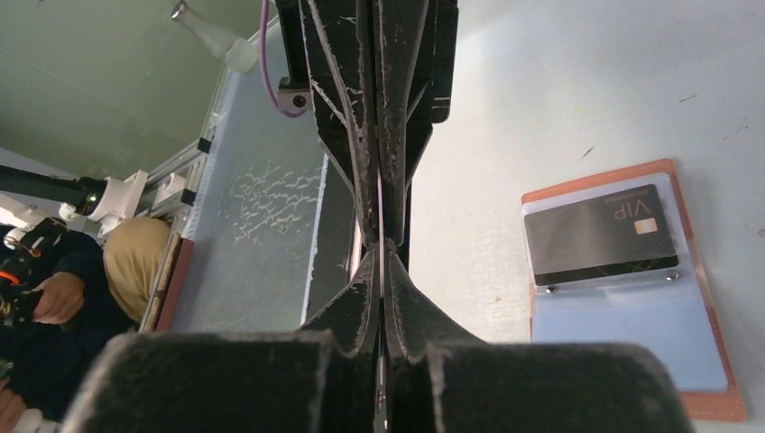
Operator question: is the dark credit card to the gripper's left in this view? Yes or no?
No
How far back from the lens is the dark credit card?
About 10.1 in
